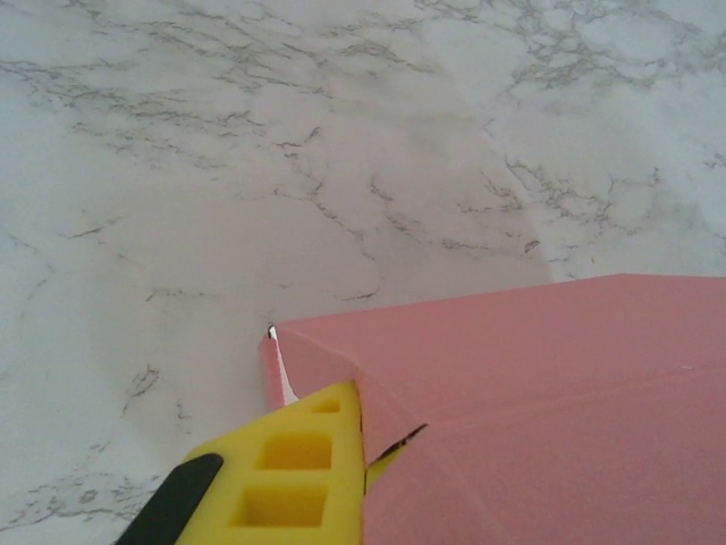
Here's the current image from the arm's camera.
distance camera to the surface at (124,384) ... 18 centimeters
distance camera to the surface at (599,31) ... 39 centimeters
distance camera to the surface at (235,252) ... 21 centimeters
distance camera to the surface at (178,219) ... 21 centimeters
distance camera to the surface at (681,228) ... 33 centimeters
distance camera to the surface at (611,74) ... 37 centimeters
